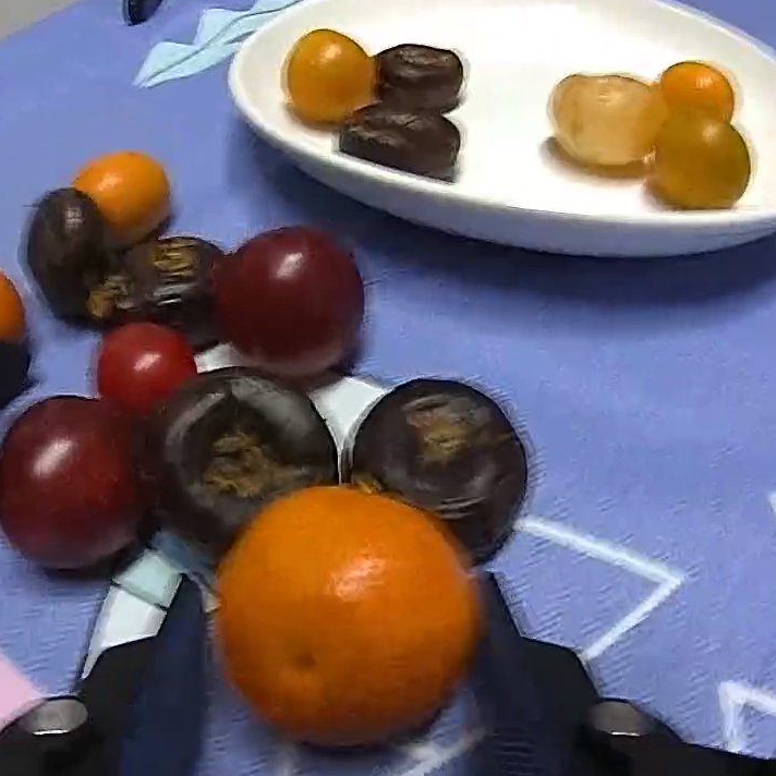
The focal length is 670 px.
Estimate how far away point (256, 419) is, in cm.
13.7
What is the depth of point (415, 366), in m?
0.180
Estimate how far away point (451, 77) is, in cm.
24.4
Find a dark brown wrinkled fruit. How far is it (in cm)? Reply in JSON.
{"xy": [237, 437], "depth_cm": 13.6}
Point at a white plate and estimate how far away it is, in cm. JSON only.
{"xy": [521, 34], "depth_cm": 30.4}
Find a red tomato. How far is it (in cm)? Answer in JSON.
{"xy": [140, 363], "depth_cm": 15.8}
